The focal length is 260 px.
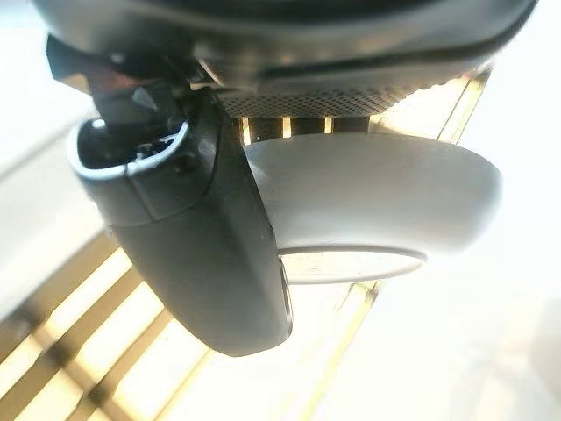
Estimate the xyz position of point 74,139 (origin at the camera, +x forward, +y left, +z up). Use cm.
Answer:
(5.8, 4.4, 1.7)

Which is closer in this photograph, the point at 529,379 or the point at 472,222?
the point at 472,222

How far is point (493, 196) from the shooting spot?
0.359 ft

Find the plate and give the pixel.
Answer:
(376, 196)

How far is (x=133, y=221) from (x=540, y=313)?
12.52 inches

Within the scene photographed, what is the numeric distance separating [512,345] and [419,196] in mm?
238

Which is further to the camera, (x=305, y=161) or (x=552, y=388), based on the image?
(x=552, y=388)

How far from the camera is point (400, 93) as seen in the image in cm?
6.5

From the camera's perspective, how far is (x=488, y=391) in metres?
0.233

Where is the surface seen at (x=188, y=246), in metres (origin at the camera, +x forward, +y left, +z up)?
(0.067, 0.023, -0.007)

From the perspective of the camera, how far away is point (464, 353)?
29.0 cm

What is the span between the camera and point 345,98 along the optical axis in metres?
0.068

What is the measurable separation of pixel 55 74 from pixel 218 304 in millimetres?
68

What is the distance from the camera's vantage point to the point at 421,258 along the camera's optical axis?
0.119 m

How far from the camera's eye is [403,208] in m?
0.105

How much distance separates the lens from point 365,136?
0.305ft

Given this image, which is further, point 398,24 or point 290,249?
point 290,249

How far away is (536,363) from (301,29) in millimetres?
296
